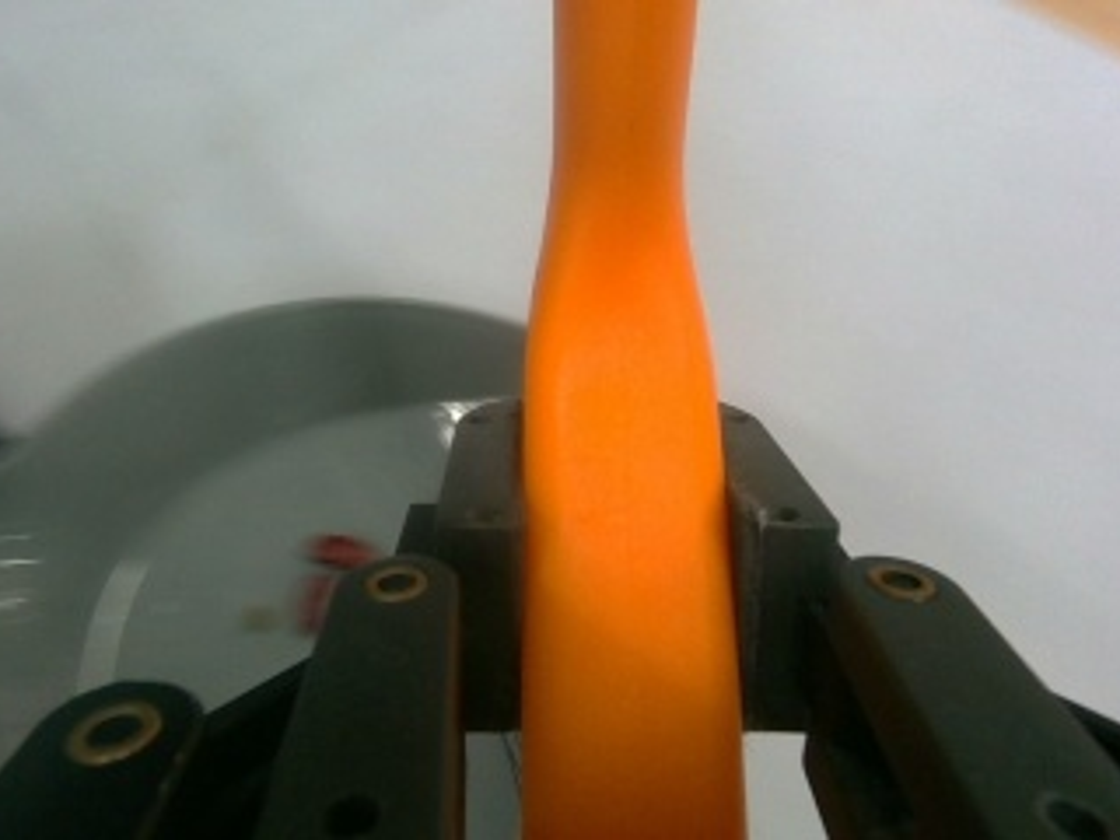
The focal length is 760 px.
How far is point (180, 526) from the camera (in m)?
0.21
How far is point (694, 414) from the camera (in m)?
0.09
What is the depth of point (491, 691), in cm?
7.8
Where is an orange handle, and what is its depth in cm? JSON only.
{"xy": [631, 715], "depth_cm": 7.3}
